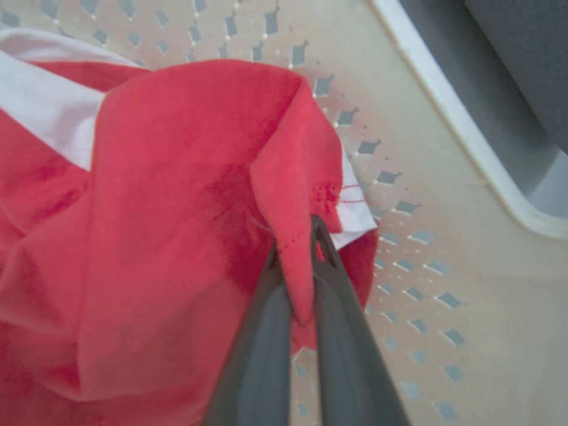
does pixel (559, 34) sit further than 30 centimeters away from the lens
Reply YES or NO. NO
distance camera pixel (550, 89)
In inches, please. Approximately 7.7 inches.
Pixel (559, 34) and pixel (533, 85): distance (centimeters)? I'd say 4.8 centimeters.
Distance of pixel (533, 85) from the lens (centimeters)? Close to 20.5 centimeters.
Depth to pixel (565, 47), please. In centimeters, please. 16.7 centimeters from the camera.
